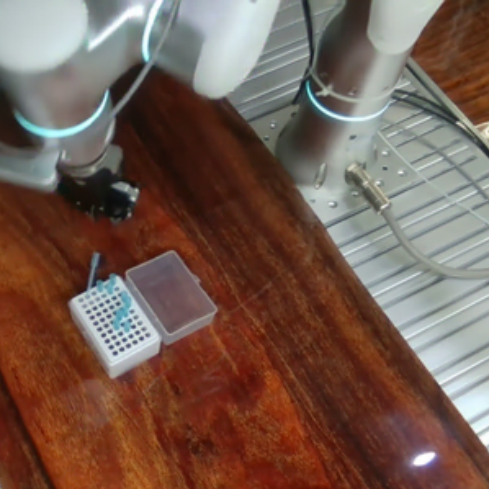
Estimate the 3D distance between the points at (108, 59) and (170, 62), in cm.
5.8
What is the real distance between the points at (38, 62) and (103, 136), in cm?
16.8
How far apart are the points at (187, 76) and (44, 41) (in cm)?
14.2
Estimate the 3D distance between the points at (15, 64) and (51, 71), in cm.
3.2
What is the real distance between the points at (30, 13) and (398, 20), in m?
0.50
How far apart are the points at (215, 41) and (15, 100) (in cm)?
19.8
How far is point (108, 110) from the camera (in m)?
0.79
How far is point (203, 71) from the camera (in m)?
0.68
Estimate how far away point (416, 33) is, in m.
0.96
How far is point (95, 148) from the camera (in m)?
0.81
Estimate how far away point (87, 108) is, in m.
0.74
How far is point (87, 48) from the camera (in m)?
0.67
